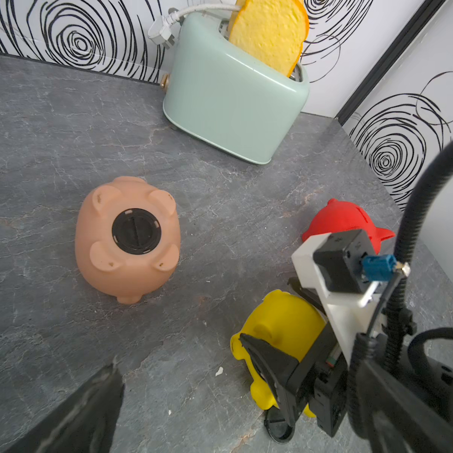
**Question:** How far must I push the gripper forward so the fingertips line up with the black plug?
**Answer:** about 0.15 metres

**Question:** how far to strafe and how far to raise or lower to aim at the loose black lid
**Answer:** right by 0.05 metres; down by 0.23 metres

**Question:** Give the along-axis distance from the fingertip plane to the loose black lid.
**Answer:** about 0.10 metres

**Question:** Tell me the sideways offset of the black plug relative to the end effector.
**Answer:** left by 0.10 metres

